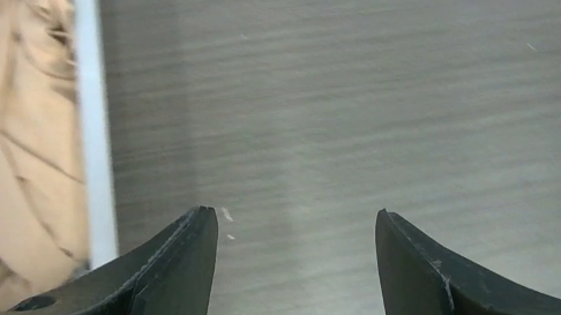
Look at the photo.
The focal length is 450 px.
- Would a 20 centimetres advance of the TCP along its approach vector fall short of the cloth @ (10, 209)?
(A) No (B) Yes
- A
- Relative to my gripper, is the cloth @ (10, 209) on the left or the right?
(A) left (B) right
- A
